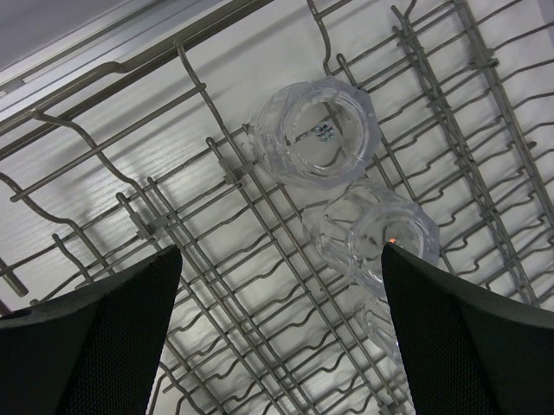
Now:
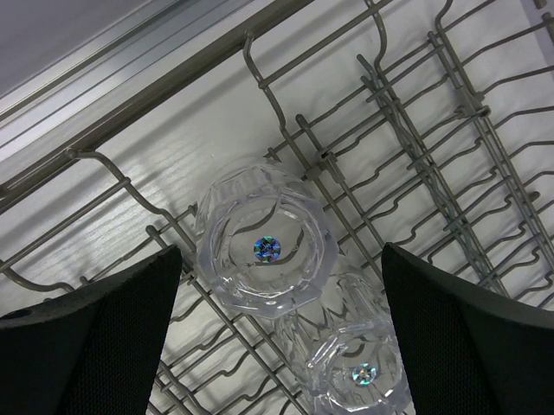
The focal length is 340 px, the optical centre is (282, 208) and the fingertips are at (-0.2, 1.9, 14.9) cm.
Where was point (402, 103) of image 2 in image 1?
[426, 52]
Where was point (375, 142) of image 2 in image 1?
[400, 84]
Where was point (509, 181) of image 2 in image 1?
[511, 127]
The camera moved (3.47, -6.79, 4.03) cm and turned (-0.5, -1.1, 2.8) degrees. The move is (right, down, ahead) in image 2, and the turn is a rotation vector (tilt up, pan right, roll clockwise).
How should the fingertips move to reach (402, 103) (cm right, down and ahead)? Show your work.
In image 1: (426, 52)
Lens distortion: small
Corrected for the turn = (426, 52) rotated by (0.5, 1.1, -2.8) degrees = (426, 40)
Disparity in y = 40 − 103 = -63 px
Pixels from centre = 40 − 208 = -168 px
Depth = (focal length × move down − pixels from centre × move ahead) ÷ disparity = (340 × (-6.79) − (-168) × 4.03) ÷ (-63) = (-2308.6 − (-677.04)) ÷ (-63) = -1631.56 ÷ (-63) = 25.9 cm
Right of the camera ≈ 9.3 cm
Down from the camera ≈ -8.1 cm
Offset = (right, down, depth) − fingertips = (9.3, -8.1, 25.9) − (-0.2, 1.9, 14.9) = (9.5, -10.0, 11.0) cm
Between the fingers? no
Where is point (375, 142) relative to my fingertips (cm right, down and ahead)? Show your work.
In image 1: (400, 84)
Lens distortion: small
Corrected for the turn = (400, 84) rotated by (0.5, 1.1, -2.8) degrees = (401, 74)
Disparity in y = 74 − 142 = -68 px
Pixels from centre = 74 − 208 = -134 px
Depth = (focal length × move down − pixels from centre × move ahead) ÷ disparity = (340 × (-6.79) − (-134) × 4.03) ÷ (-68) = (-2308.6 − (-540.02)) ÷ (-68) = -1768.58 ÷ (-68) = 26.0 cm
Right of the camera = (x − centre x) × depth ÷ focal length = (375 − 282) × 26.0 ÷ 340 = 7.1 cm
Down from the camera = (y − centre y) × depth ÷ focal length = (142 − 208) × 26.0 ÷ 340 = -5.0 cm
Offset = (right, down, depth) − fingertips = (7.1, -5.0, 26.0) − (-0.2, 1.9, 14.9) = (7.3, -6.9, 11.1) cm
Between the fingers? no
